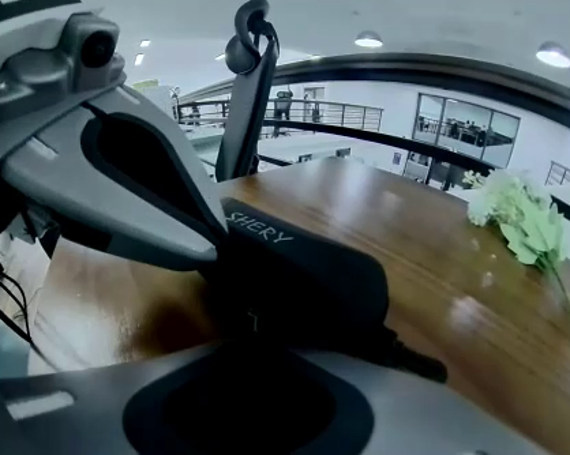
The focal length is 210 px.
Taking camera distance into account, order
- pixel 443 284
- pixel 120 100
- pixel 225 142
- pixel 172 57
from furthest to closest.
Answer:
pixel 172 57
pixel 225 142
pixel 443 284
pixel 120 100

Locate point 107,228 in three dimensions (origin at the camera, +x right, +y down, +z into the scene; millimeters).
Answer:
(-66, 0, 60)

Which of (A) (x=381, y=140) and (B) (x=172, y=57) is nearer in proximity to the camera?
(A) (x=381, y=140)

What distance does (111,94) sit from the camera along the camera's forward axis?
2.94 inches

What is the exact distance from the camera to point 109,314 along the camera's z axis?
0.12 meters

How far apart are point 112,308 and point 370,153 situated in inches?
240.58

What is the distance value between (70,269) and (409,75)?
0.74 metres

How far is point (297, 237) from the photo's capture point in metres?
0.12

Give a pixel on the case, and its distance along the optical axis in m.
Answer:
(304, 282), 0.105 m

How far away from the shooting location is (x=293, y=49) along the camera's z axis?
370.0 centimetres

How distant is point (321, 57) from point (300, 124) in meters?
0.27

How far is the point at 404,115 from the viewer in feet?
16.43

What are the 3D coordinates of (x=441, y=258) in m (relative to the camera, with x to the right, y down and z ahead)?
(0.160, 0.029, 0.186)

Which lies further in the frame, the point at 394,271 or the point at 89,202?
the point at 394,271

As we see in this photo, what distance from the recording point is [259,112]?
15.84 inches

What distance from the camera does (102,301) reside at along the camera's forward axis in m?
0.12

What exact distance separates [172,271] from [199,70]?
5.58 metres

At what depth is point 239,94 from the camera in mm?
576
